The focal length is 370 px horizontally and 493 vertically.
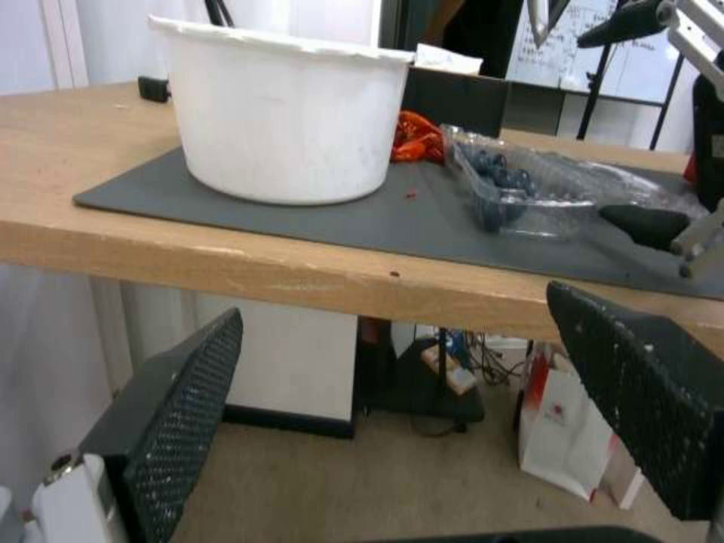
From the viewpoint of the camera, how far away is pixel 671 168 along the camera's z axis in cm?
62.5

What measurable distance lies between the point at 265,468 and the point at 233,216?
91.2 centimetres

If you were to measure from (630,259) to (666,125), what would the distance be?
282.6 cm

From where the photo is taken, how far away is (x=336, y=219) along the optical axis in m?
0.277

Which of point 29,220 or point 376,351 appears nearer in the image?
point 29,220

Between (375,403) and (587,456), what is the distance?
2.026 feet

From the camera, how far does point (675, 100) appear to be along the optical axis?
2.280 metres

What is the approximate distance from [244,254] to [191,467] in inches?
5.84

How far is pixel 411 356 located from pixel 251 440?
1.939ft

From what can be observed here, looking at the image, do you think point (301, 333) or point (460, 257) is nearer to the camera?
point (460, 257)

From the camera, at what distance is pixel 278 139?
10.19 inches

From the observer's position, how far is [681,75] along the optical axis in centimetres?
222.0

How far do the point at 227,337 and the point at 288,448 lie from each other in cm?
107.5

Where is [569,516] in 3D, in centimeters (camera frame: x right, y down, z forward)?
(60.3, 51.6, 101.0)

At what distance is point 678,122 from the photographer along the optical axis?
7.605 ft

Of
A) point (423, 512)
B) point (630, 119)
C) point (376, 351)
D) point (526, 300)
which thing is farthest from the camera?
point (630, 119)

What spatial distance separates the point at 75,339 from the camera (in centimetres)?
79.5

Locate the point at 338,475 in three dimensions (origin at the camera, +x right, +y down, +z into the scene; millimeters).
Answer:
(-51, 437, 1044)

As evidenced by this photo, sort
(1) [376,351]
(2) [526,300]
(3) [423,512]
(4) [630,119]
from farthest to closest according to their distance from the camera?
(4) [630,119] > (1) [376,351] > (3) [423,512] > (2) [526,300]

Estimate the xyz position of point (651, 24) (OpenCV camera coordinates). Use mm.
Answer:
(169, -106, 203)

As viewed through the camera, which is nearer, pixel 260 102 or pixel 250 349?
pixel 260 102

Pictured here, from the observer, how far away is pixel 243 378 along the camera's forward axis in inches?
43.37

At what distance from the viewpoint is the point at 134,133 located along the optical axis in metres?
0.427
